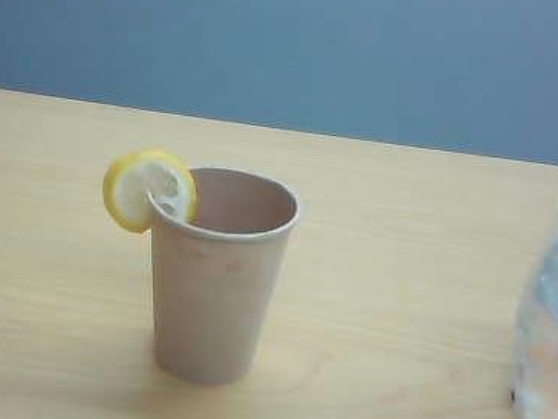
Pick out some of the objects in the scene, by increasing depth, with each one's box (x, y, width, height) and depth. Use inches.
- beige paper cup: [151, 168, 149, 216]; 12.3 in
- yellow lemon slice: [102, 148, 95, 84]; 12.9 in

